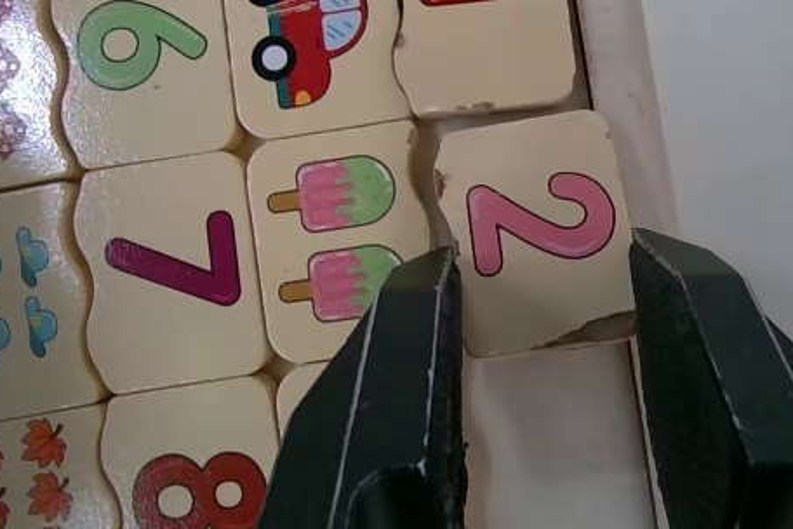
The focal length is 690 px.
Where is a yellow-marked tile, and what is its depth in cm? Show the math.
Pixel: (164, 227)
Edges: (153, 163), (182, 382)
Span in pixels = √((182 − 153)² + (382 − 163)²) = 221 px
Physical span ≈ 3.5 cm
Depth = focal length × physical span / span in pixels = 690 × 3.5 / 221 = 10.9 cm
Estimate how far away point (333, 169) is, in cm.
10.9
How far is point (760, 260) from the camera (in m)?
0.110
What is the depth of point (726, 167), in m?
0.111
